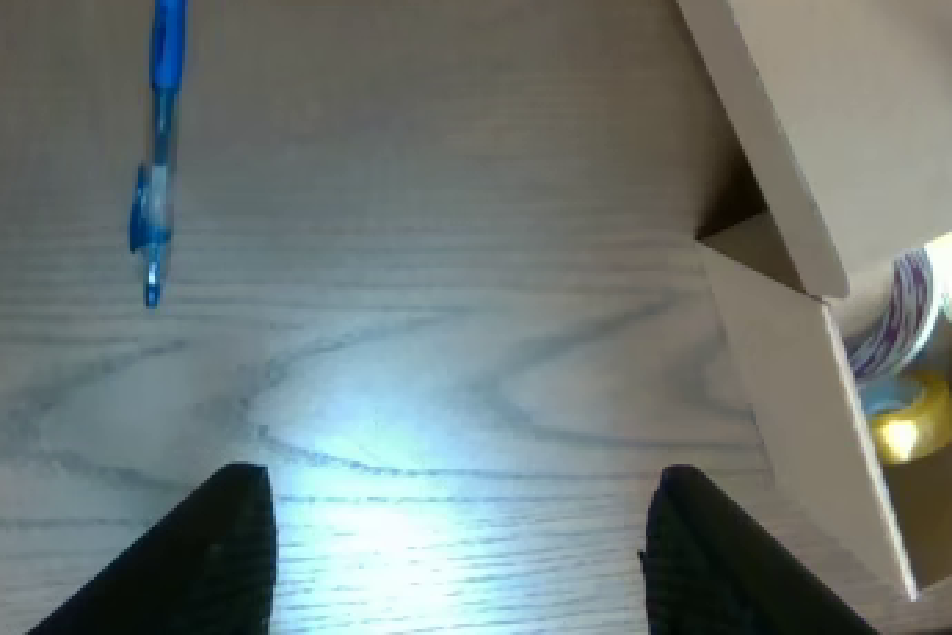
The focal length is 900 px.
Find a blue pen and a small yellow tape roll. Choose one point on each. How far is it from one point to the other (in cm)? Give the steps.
Blue pen: at (150, 216), depth ≈ 35.8 cm
Small yellow tape roll: at (909, 404), depth ≈ 39.4 cm
Gap in the image plane ≈ 33.3 cm
Depth gap = 39.4 − 35.8 = 3.6 cm
Total distance = √(gap in the image plane² + depth gap²) = √(33.3² + 3.6²) = 33.5 cm
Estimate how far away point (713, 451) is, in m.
0.427
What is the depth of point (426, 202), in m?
0.382
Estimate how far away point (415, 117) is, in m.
0.375
